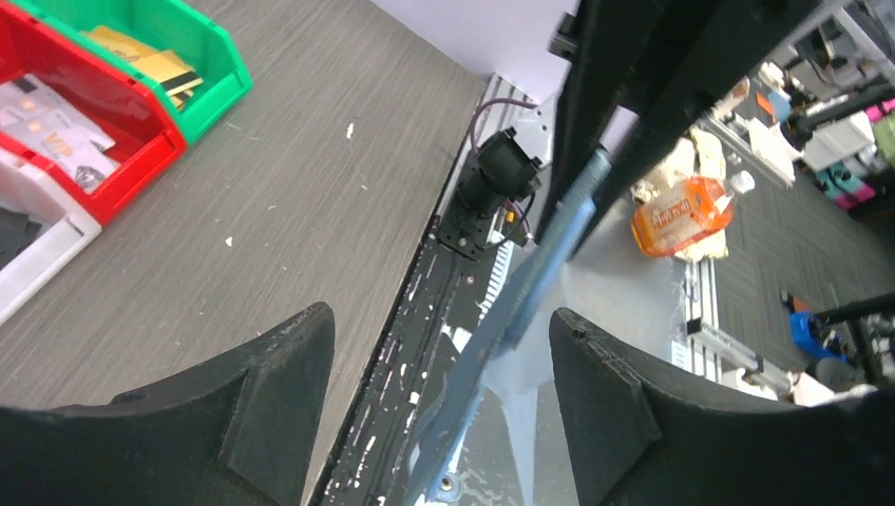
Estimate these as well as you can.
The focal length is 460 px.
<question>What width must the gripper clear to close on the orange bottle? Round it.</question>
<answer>Best guess: 10 cm.</answer>
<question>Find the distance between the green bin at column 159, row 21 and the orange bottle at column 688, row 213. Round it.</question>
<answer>Roughly 78 cm in a straight line.</answer>
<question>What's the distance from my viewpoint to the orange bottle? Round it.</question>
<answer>Depth: 75 cm.</answer>
